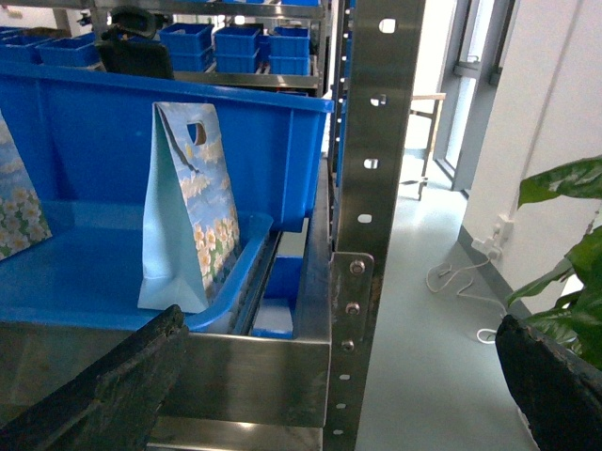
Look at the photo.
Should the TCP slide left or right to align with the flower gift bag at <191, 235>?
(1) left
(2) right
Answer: 1
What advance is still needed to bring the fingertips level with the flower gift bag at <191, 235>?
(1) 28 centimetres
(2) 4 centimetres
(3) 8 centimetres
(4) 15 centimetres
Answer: 4
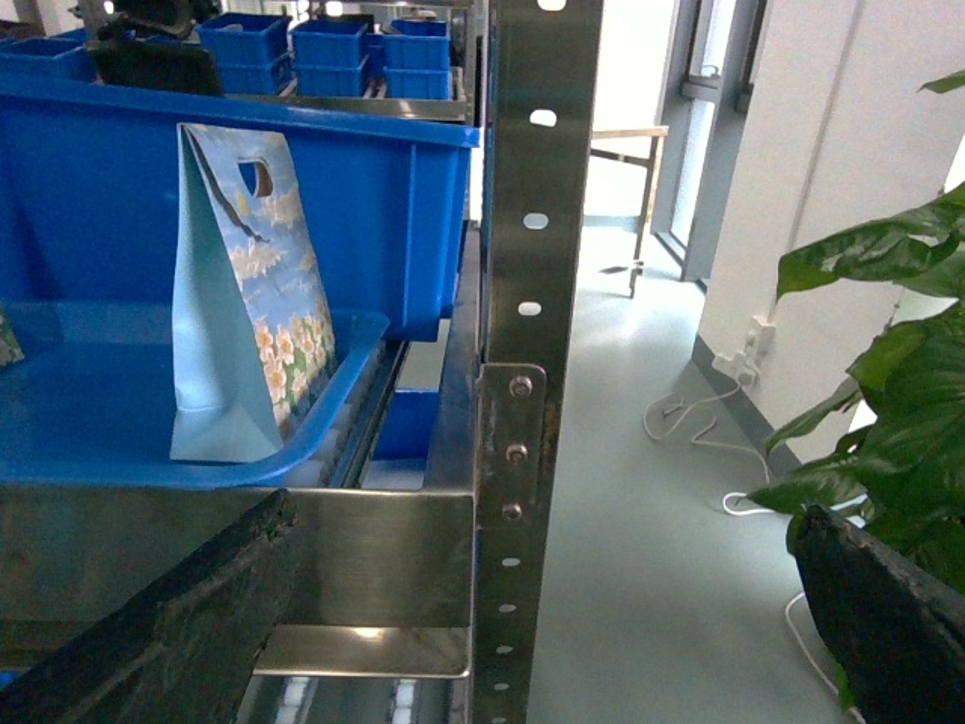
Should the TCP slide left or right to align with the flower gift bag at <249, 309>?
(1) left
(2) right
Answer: 1
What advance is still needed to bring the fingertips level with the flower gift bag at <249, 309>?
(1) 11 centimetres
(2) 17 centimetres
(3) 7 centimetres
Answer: 2
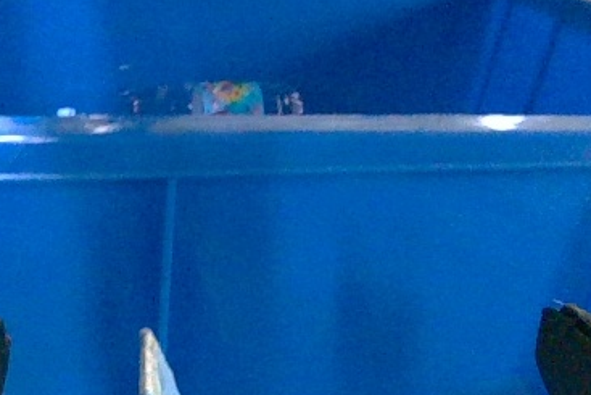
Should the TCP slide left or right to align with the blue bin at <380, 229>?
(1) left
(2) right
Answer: 2
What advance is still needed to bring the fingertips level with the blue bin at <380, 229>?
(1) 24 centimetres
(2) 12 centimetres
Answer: 2
